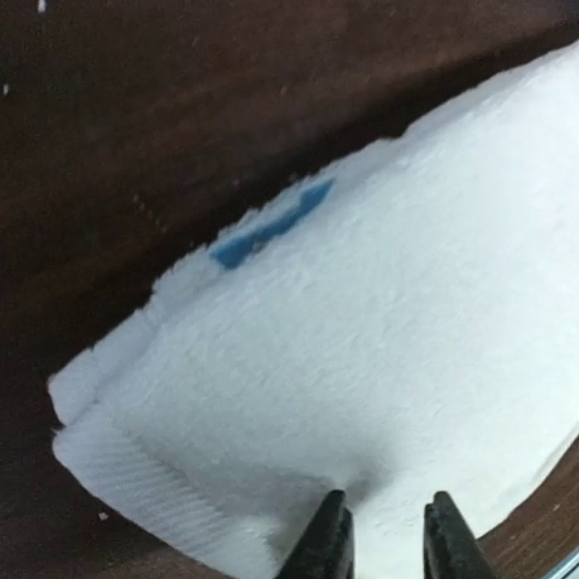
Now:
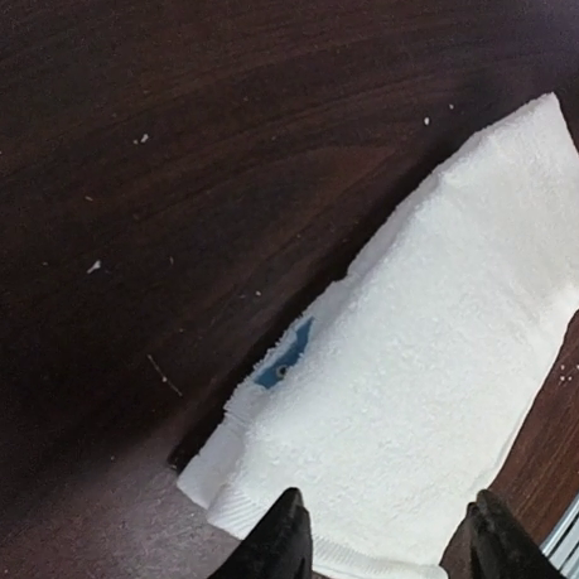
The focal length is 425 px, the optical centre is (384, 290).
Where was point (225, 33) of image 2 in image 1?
out of view
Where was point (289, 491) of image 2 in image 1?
on the gripper
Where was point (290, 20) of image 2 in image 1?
out of view
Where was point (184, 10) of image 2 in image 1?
out of view
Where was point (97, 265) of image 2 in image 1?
out of view
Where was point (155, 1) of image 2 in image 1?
out of view
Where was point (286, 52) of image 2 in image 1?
out of view
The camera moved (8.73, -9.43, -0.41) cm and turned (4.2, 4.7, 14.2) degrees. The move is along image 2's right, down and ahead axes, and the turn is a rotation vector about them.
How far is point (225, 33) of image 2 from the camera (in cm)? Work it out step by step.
In image 1: out of view, so can't triangulate
Depth ~ 14.3 cm
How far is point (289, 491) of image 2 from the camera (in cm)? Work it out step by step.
In image 1: it moves with the camera, so can't triangulate
Depth ~ 8.8 cm
